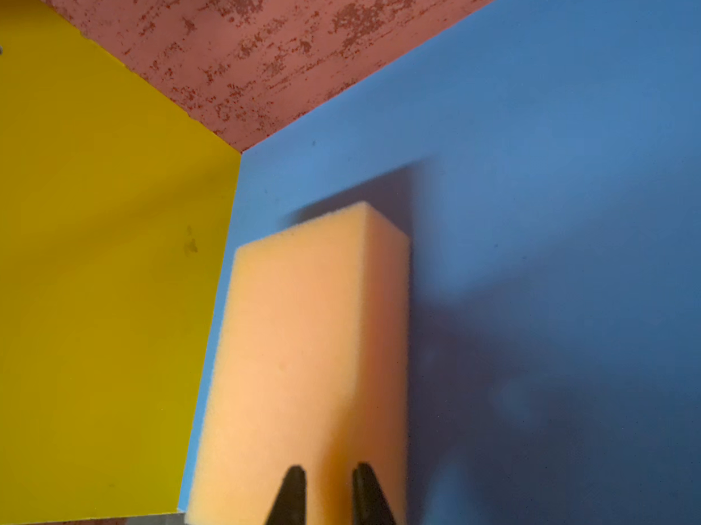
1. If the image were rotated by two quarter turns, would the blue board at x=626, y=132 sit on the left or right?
left
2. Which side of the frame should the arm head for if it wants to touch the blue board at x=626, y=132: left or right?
right
